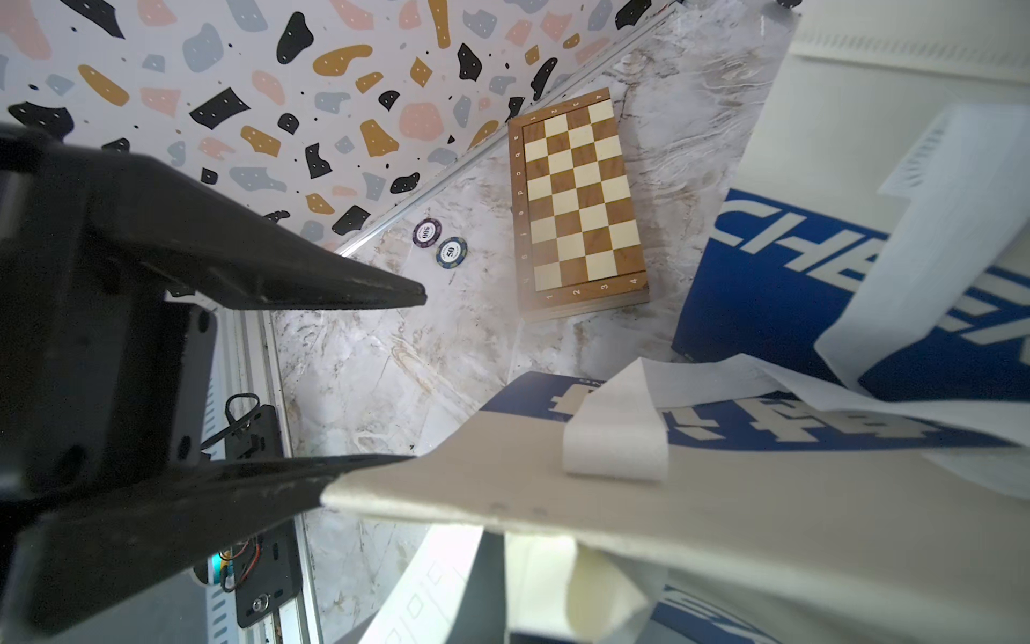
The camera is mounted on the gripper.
Judging by the image, how wide do you think the chessboard is? Answer in m. Number only. 0.117
How far does the camera sit from the chessboard? Answer in m. Number only. 0.335
